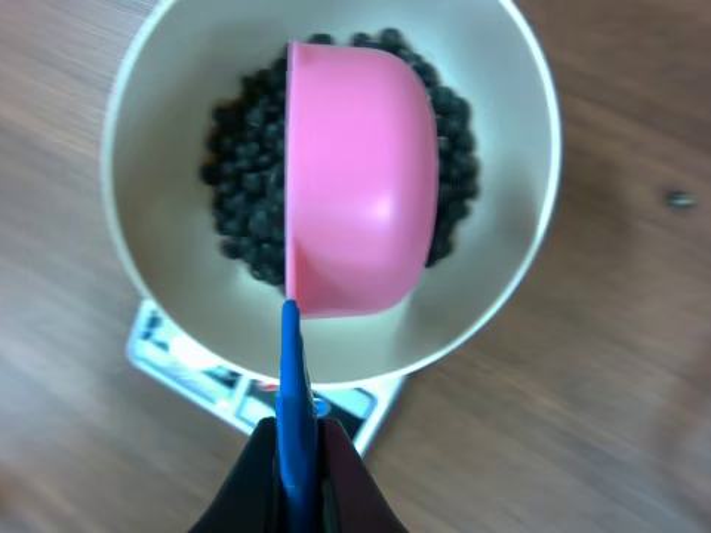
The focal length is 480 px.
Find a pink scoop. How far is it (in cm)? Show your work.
Location: (360, 119)
Edge pixels: (362, 49), (362, 314)
Size in the image = 314 - 49 = 265 px
Actual size ≈ 7.1 cm
Distance from the camera = focal length × actual size / size in the image = 480 × 7.1 / 265 = 12.9 cm
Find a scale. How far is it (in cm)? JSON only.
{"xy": [166, 354], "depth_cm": 29.0}
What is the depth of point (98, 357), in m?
0.325
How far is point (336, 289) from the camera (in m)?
0.125
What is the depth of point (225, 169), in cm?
23.3
